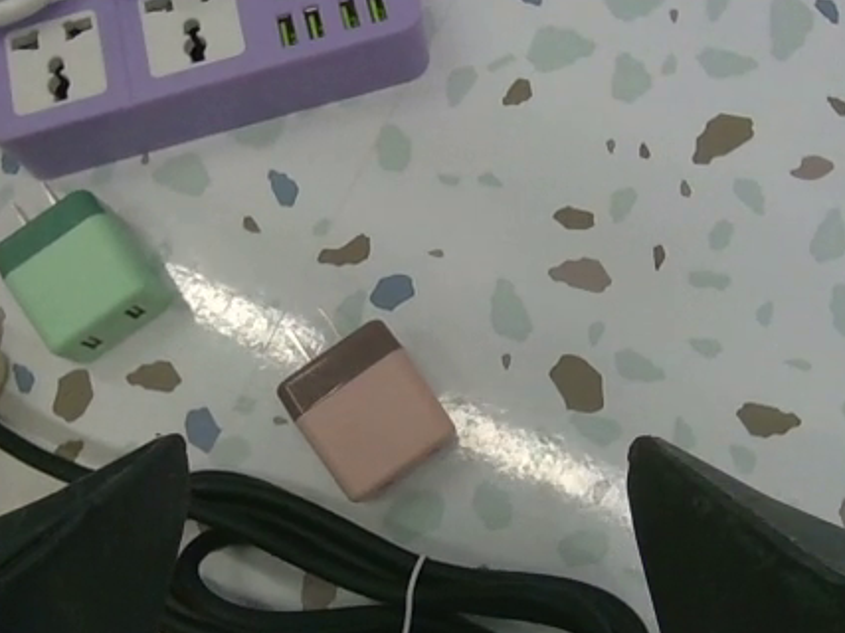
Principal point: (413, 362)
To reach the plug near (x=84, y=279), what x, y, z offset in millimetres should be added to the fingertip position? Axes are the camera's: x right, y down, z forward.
(-107, -45, 106)

